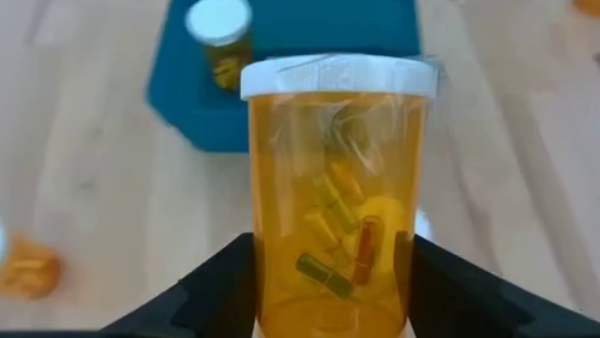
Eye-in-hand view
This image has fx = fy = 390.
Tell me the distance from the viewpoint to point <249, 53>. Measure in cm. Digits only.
32
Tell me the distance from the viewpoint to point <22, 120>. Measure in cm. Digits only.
34
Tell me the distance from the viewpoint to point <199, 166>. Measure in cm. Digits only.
31
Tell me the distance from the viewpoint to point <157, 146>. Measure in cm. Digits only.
32
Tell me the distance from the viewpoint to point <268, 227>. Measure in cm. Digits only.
8
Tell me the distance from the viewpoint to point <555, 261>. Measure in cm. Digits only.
26
